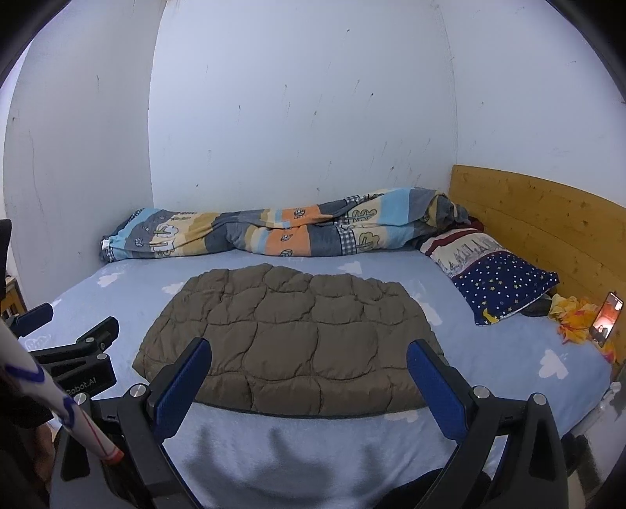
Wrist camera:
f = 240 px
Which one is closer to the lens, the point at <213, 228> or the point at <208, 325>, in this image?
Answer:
the point at <208, 325>
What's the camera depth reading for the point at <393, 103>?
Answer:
107.1 centimetres
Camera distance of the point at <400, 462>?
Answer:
23.5 centimetres
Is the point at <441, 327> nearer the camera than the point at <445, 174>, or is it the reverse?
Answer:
the point at <441, 327>
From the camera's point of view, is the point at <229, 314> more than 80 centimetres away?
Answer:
no
